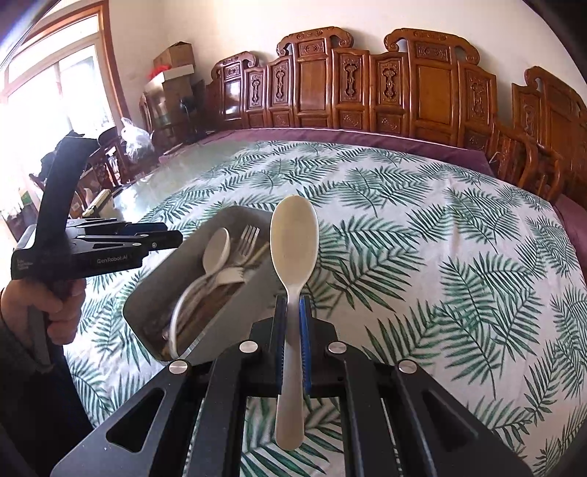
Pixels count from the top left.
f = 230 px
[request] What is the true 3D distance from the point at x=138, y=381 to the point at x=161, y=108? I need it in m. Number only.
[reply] 2.05
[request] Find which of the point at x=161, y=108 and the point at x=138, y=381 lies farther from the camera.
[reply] point at x=161, y=108
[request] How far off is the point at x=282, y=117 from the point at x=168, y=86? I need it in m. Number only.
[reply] 1.08
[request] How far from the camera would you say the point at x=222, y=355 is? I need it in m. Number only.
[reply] 0.07
